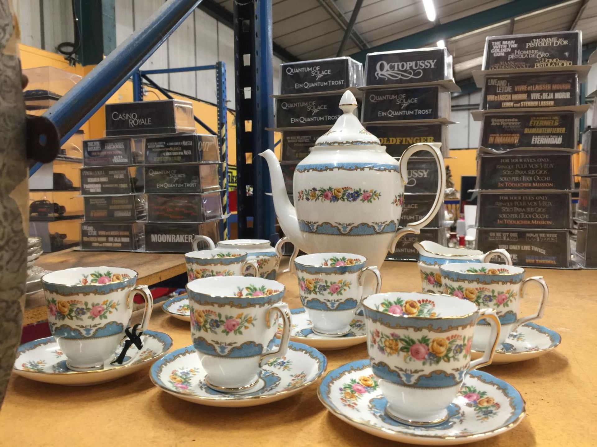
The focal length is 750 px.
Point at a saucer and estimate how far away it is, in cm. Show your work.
Location: (268, 387)
Opposite edges: (151, 381), (325, 370)
Size in the image = √((325 − 151)² + (381 − 370)²) = 174 px
Real size ≈ 12.8 cm
Depth = focal length × real size ÷ size in the image = 750 × 12.8 ÷ 174 = 55.2 cm
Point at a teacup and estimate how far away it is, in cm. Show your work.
Location: (423, 350)
Opposite edges: (414, 424), (428, 293)
Size in the image = √((428 − 414)² + (424 − 293)²) = 132 px
Real size ≈ 8.8 cm
Depth = focal length × real size ÷ size in the image = 750 × 8.8 ÷ 132 = 50.0 cm
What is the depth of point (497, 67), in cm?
101.9
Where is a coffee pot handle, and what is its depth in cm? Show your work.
Location: (439, 194)
Opposite edges: (393, 251), (430, 143)
Size in the image = √((430 − 393)² + (251 − 143)²) = 114 px
Real size ≈ 11.6 cm
Depth = focal length × real size ÷ size in the image = 750 × 11.6 ÷ 114 = 76.3 cm
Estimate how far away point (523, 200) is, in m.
1.007
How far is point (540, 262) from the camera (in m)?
1.003
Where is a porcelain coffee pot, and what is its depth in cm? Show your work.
Location: (349, 192)
Opposite edges: (276, 208), (444, 169)
Size in the image = √((444 − 276)² + (208 − 169)²) = 172 px
Real size ≈ 17.2 cm
Depth = focal length × real size ÷ size in the image = 750 × 17.2 ÷ 172 = 75.0 cm
